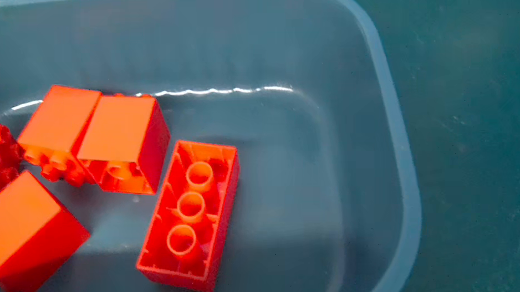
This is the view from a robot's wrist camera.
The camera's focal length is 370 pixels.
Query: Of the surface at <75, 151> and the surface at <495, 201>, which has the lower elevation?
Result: The surface at <495, 201>.
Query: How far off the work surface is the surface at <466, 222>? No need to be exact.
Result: 0 in.
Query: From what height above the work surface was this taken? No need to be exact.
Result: 7 in.
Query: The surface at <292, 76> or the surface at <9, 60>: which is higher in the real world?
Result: The surface at <9, 60>.
